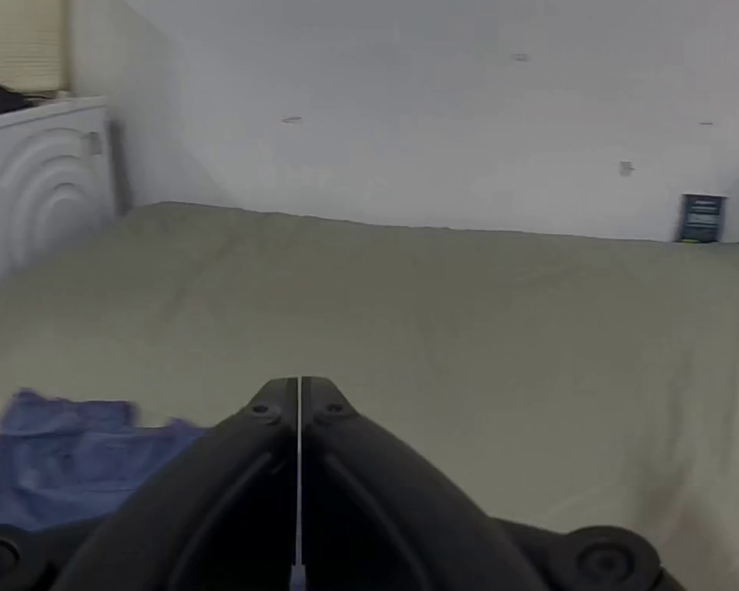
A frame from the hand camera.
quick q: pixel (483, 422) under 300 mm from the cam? No
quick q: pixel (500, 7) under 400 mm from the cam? No
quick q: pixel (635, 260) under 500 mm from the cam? No
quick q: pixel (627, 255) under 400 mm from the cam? No
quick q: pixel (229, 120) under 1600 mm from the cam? Yes
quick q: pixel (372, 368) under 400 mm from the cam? No
